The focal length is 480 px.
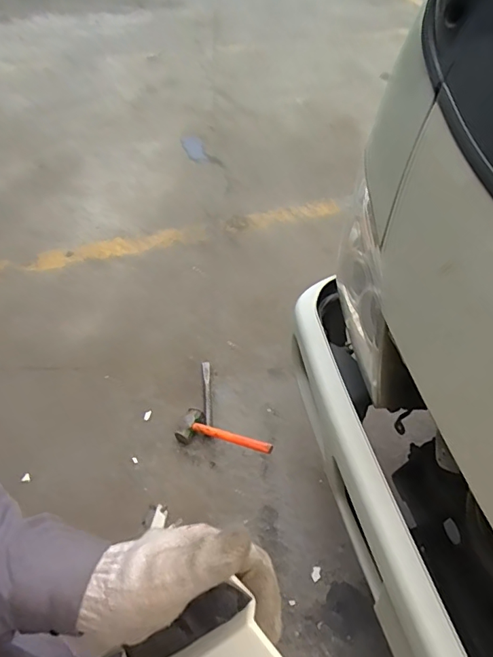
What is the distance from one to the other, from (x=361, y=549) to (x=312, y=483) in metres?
0.586

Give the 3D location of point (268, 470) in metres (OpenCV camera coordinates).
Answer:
(0.069, 0.442, 1.512)

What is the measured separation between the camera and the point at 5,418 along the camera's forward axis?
154.4cm

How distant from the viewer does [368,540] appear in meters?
0.852

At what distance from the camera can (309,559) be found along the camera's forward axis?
1346mm

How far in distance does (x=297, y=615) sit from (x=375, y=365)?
2.680 feet

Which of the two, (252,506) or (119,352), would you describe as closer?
(252,506)

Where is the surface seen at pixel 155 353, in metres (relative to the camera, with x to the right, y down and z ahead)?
(-0.319, 0.090, 1.706)

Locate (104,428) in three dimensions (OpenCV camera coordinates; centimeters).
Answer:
(-45.7, 32.3, 156.4)

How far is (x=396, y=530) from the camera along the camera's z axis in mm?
838

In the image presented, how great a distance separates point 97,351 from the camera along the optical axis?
5.563 feet

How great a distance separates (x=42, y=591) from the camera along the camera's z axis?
0.305 meters

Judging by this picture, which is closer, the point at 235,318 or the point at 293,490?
the point at 293,490

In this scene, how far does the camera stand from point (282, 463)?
152.2cm

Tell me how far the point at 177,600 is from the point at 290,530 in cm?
121.0

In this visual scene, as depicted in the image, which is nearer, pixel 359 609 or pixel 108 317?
pixel 359 609

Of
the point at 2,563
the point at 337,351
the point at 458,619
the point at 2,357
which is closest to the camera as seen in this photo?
the point at 2,563

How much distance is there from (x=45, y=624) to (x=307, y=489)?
1214mm

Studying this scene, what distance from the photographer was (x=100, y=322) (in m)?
1.772

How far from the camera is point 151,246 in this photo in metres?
2.102

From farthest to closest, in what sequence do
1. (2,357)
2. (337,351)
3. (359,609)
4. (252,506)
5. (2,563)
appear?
(2,357) → (252,506) → (359,609) → (337,351) → (2,563)

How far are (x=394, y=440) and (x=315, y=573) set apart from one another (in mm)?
515

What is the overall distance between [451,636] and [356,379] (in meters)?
0.481
